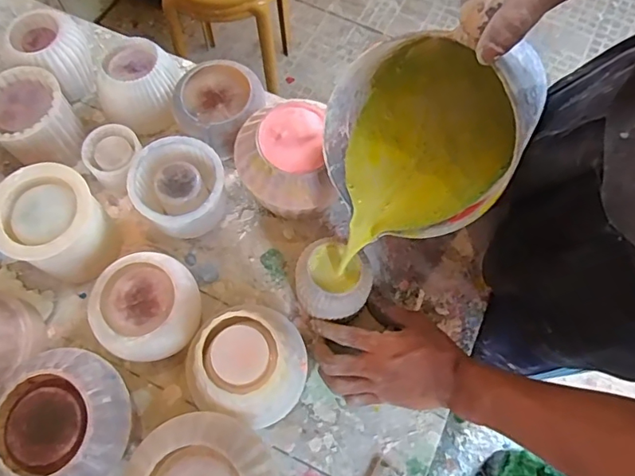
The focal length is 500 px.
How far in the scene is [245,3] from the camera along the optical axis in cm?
110.5

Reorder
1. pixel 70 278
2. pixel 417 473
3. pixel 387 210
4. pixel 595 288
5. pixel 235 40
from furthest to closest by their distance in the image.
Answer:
1. pixel 235 40
2. pixel 70 278
3. pixel 417 473
4. pixel 387 210
5. pixel 595 288

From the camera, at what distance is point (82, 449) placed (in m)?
0.395

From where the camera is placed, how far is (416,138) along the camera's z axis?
0.471 m

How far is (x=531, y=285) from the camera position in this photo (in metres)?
0.442

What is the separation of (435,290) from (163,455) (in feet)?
1.059

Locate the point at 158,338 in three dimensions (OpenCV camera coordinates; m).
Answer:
(-0.145, 0.092, 0.450)

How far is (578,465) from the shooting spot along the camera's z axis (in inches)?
14.50

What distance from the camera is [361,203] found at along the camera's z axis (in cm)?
44.7

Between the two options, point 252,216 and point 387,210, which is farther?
point 252,216

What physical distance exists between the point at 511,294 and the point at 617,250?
12.6 centimetres

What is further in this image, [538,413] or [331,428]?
[331,428]

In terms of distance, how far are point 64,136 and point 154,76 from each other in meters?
0.124

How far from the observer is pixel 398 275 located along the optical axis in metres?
0.566

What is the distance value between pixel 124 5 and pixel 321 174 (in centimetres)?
145.7

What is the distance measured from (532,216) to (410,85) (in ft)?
0.551

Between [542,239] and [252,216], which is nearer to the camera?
[542,239]

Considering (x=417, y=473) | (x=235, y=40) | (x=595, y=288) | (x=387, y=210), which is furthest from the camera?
(x=235, y=40)

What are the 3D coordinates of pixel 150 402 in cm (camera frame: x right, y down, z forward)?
(-17.3, 17.0, 51.0)

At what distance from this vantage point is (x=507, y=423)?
42.3 cm

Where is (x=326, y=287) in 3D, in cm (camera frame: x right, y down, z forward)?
(0.8, 4.8, 48.6)

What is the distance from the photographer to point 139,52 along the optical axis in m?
0.590

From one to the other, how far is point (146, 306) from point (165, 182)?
0.431 feet
